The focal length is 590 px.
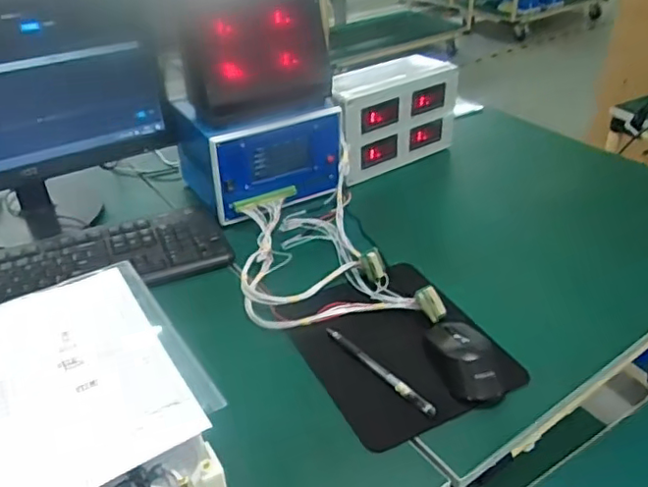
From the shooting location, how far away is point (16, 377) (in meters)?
0.418

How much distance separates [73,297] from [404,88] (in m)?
0.612

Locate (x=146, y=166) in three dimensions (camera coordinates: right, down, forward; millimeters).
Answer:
(-303, -132, 1017)

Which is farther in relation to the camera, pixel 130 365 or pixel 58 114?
pixel 58 114

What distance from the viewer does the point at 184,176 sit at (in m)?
0.947

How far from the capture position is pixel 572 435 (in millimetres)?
1074

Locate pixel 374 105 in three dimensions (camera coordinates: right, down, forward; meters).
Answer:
(0.077, -0.209, 0.900)

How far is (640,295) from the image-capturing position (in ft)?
2.344

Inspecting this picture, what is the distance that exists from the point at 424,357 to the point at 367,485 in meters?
0.150

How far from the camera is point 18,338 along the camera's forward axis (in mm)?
451

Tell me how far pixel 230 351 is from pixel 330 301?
13.1 cm

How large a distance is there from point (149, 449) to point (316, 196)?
579mm

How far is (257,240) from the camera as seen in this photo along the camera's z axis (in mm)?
816

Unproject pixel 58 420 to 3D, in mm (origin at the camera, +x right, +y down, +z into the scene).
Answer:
(-173, 115, 387)

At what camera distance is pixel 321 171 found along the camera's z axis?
88.6 centimetres

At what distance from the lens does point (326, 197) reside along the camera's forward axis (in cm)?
90.1

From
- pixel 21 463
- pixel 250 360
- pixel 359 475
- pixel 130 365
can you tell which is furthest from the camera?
pixel 250 360

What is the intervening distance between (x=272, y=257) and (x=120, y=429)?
0.416 metres

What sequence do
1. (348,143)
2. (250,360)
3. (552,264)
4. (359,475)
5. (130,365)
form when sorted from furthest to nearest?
(348,143), (552,264), (250,360), (359,475), (130,365)

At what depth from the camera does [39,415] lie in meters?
0.391

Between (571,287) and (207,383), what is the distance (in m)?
0.543

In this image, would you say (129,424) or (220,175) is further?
(220,175)

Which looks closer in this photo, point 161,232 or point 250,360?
point 250,360
